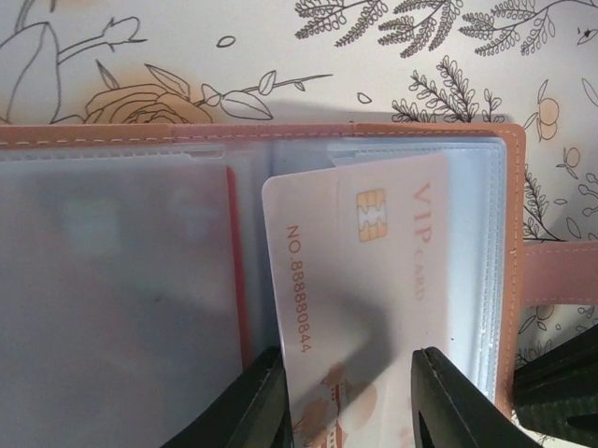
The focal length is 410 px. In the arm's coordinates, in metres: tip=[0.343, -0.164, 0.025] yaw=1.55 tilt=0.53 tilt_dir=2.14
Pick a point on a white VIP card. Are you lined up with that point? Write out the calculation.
White VIP card: at (358, 223)
Where the gripper would land: (349, 362)
Error right in the image ≈ 0.002 m
Error up in the image ≈ 0.034 m
Image right, in the arm's axes = (cos(yaw), sin(yaw)) = (cos(1.55), sin(1.55)) = (0.021, 1.000)
Image up, in the arm's axes = (-sin(yaw), cos(yaw)) = (-1.000, 0.021)
Move = error right · image right + error up · image up = 0.002 · (0.021, 1.000) + 0.034 · (-1.000, 0.021) = (-0.034, 0.003) m
Target = tip + move = (0.343, -0.164) + (-0.034, 0.003) = (0.309, -0.161) m
Length of the move = √((-0.034)² + 0.003²) = 0.034 m
Lined up (within 0.02 m)? 0.034 ≥ 0.02, so no
